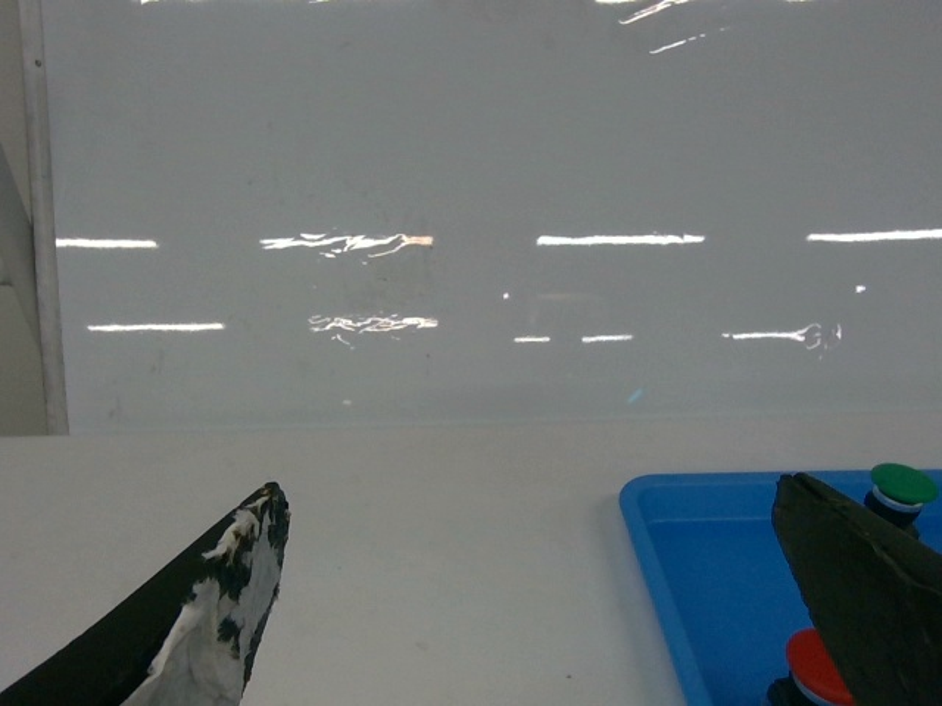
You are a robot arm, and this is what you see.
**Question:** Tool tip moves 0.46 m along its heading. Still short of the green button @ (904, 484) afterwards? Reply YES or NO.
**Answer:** NO.

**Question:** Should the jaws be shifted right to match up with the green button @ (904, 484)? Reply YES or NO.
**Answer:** YES.

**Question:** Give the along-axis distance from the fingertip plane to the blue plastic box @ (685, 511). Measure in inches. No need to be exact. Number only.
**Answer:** 11

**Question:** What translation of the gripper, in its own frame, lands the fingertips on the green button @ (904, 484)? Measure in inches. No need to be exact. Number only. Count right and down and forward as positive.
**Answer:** (11, 8, 9)

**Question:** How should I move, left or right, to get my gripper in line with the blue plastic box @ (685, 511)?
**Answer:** right

